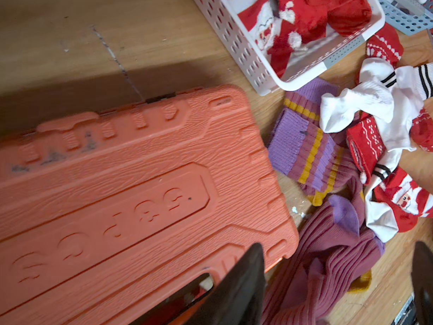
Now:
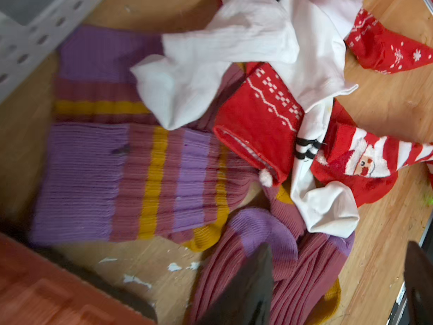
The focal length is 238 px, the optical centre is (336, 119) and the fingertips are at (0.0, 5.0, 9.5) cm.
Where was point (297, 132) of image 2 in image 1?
[378, 161]
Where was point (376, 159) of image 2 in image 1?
[412, 199]
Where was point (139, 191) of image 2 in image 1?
[306, 156]
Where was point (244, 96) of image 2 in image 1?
[358, 130]
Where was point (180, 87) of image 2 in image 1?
[336, 113]
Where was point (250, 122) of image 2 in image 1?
[359, 143]
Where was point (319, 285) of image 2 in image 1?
[362, 266]
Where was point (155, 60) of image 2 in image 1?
[334, 97]
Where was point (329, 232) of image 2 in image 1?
[376, 232]
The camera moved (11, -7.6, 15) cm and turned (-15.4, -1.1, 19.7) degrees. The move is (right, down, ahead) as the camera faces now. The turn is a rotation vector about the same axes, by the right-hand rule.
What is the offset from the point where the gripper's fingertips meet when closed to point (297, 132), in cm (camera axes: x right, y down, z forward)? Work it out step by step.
Match in image 1: (378, 161)
Lens distortion: small
Without the rotation = (378, 161) rotated by (15.4, 1.1, -19.7) degrees = (383, 80)
Shift in x = 383 - 297 = 86 px
Pixels from centre = 383 - 336 = 47 px
Depth = (focal length * move right - pixels from centre * move ahead) / shift = (238 * 11 - 47 * 15) / 86 = (2618 - 705) / 86 = 1913 / 86 = 22.2 cm
Right of the camera = (x - centre x) * depth / focal length = (297 - 336) * 22.2 / 238 = -3.6 cm
Down from the camera = (y - centre y) * depth / focal length = (132 - 119) * 22.2 / 238 = 1.2 cm
Offset = (right, down, depth) - fingertips = (-3.6, 1.2, 22.2) - (0.0, 5.0, 9.5) = (-3.6, -3.8, 12.7) cm
If I closed now, would that point be between the fingertips? no
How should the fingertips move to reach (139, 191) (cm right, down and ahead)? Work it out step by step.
Match in image 1: (306, 156)
Lens distortion: small
Without the rotation = (306, 156) rotated by (15.4, 1.1, -19.7) degrees = (314, 100)
Shift in x = 314 - 139 = 175 px
Pixels from centre = 314 - 336 = -22 px
Depth = (focal length * move right - pixels from centre * move ahead) / shift = (238 * 11 - (-22) * 15) / 175 = (2618 - (-330)) / 175 = 2948 / 175 = 16.8 cm
Right of the camera: about -14.0 cm
Down from the camera: about 4.8 cm
Offset = (right, down, depth) - fingertips = (-14.0, 4.8, 16.8) - (0.0, 5.0, 9.5) = (-14.0, -0.2, 7.3) cm
If I closed now, would that point be between the fingertips? no
